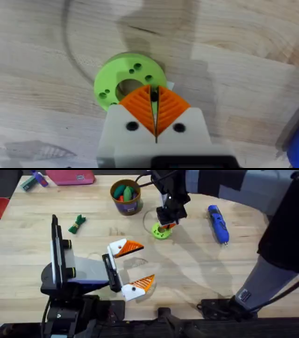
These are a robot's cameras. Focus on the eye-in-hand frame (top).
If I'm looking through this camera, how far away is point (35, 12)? Point (35, 12) is at a depth of 17.8 centimetres.
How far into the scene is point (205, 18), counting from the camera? In camera coordinates, point (205, 18) has a depth of 18.7 centimetres.
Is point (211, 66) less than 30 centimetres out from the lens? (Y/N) Y
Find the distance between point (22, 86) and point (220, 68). The Euclidean distance from point (22, 86) to point (220, 68) measures 25.3 centimetres.
